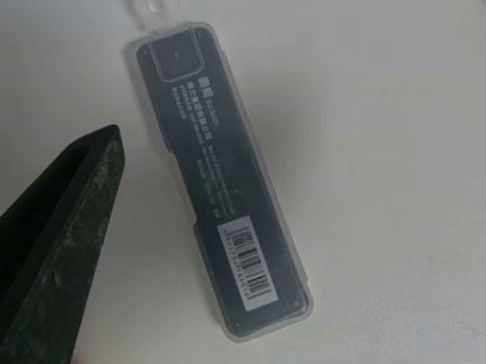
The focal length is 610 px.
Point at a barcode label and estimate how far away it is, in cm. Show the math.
Position in the image: (239, 238)
Edges: (232, 220), (262, 306)
Apparent size = sqrt((262 - 232)**2 + (306 - 220)**2) = 91 px
Physical size ~ 3.5 cm
Depth = focal length * physical size / apparent size = 610 * 3.5 / 91 = 23.5 cm
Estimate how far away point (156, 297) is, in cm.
25.1
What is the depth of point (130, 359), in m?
0.246
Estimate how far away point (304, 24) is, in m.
0.276
